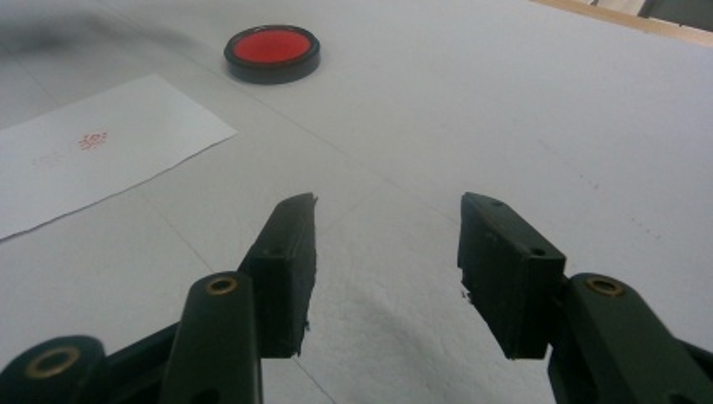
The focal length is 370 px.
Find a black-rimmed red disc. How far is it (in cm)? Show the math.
Location: (271, 53)
Edges: (224, 54), (318, 54)
Span in the image = 318 - 224 = 94 px
True span: about 6.6 cm
Distance = focal length * true span / span in the image = 370 * 6.6 / 94 = 26.0 cm
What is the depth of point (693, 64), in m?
0.272
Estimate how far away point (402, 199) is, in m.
0.180
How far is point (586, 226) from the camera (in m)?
0.169
